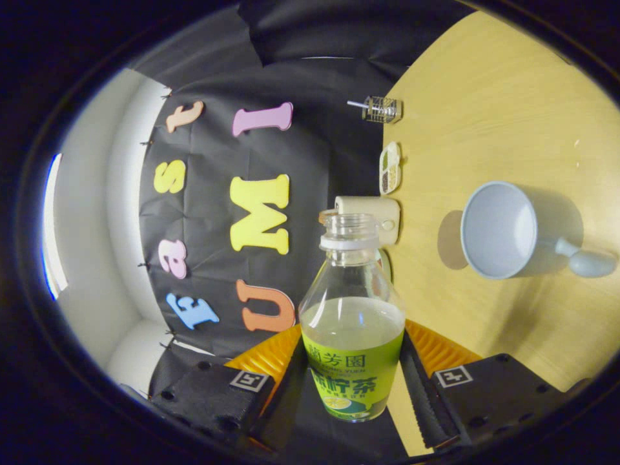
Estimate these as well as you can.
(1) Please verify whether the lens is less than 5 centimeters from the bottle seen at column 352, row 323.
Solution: No
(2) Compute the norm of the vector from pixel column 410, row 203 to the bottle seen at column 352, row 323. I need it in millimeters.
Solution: I get 418 millimeters.
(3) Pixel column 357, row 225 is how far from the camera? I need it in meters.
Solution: I'd estimate 0.103 meters.
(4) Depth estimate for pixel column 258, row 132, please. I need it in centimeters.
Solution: I'd estimate 79.9 centimeters.
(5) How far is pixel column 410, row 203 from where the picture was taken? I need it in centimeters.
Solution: About 43.1 centimeters.
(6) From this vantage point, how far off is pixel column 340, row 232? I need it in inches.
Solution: Roughly 4.1 inches.
